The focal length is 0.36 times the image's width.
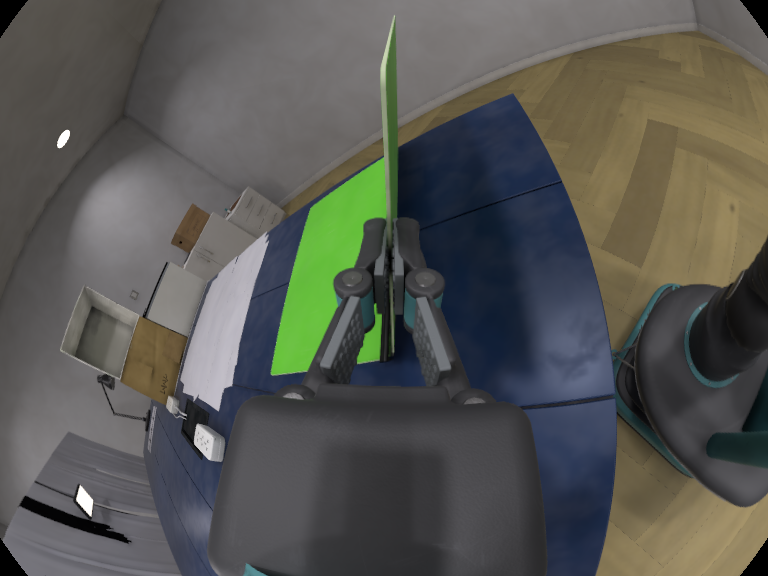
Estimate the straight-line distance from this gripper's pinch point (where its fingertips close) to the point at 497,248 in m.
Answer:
0.152

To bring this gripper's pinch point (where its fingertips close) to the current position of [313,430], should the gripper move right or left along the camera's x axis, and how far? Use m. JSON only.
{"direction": "left", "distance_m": 0.018}

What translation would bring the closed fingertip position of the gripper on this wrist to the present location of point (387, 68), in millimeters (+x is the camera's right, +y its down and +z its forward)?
(-2, -49, -70)

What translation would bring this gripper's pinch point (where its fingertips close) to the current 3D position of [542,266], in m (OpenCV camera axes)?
(0.130, -0.001, 0.071)

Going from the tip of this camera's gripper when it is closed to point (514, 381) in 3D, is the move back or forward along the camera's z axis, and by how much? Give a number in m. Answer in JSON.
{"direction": "forward", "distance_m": 0.048}

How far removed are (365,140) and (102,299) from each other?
249.5cm

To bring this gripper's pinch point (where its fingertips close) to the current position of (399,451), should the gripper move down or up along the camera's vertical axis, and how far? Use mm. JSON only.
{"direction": "down", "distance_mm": 49}

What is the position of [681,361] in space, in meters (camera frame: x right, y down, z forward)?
(0.567, 0.140, 0.290)

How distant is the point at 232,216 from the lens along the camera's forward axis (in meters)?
2.627

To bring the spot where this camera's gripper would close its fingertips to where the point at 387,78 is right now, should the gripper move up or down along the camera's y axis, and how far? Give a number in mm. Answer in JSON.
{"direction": "up", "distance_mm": 45}

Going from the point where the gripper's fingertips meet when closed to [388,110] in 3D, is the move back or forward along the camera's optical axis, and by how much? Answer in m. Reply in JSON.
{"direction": "back", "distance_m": 0.061}

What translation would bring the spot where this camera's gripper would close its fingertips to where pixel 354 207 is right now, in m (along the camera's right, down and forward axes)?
(-0.053, -0.119, 0.318)

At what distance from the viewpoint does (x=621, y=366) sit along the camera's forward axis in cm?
50.6

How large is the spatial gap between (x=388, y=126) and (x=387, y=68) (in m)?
0.019

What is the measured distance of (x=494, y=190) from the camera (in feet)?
0.903

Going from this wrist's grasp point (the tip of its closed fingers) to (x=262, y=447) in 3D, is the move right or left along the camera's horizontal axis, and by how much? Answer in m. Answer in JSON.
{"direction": "left", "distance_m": 0.029}

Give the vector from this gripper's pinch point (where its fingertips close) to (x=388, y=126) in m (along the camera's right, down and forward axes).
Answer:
(-0.002, -0.033, -0.060)

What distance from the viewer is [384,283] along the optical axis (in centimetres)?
11.1

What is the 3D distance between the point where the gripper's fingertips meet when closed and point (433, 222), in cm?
19.8
